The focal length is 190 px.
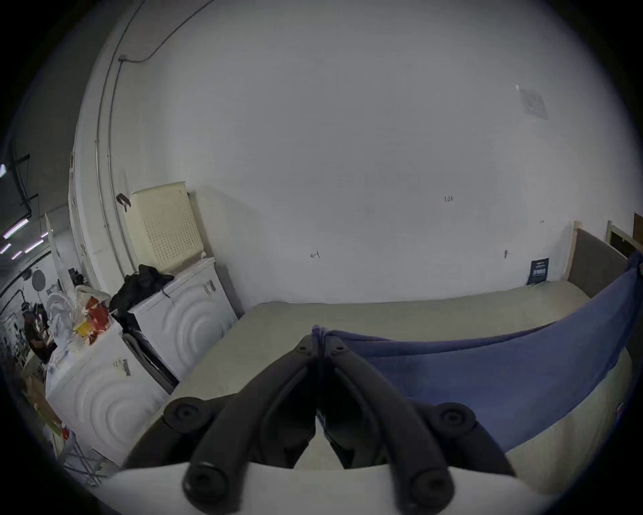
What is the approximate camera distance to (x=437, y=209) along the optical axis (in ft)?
2.267

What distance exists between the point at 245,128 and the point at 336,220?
66.0cm

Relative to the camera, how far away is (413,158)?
64.2cm

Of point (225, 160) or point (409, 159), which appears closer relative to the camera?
point (409, 159)

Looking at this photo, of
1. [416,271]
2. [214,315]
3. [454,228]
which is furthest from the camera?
[214,315]

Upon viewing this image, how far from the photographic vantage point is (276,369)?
7.3cm

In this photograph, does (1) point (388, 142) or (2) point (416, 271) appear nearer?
(1) point (388, 142)

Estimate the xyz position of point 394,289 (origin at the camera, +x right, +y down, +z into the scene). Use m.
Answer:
(0.356, 0.151, 0.881)

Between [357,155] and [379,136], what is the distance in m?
0.121

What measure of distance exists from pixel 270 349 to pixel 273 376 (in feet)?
2.471

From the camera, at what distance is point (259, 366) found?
2.080 ft

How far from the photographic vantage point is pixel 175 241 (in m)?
0.832

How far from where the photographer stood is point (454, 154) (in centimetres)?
57.9

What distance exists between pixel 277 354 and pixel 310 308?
13.21 inches

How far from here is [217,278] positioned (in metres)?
1.012

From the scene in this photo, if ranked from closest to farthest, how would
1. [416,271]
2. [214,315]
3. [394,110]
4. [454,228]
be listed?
[394,110], [454,228], [416,271], [214,315]

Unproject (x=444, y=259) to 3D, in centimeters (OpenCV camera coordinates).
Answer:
(56.4, 0.4, 75.7)

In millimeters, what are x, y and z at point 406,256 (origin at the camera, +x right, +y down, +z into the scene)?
(381, -8, 806)

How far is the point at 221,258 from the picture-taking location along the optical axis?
1.120 metres

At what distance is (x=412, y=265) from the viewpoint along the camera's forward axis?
81.2 centimetres

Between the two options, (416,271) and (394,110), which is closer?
(394,110)

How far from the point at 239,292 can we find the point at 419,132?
1346 mm

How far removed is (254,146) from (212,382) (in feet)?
3.490
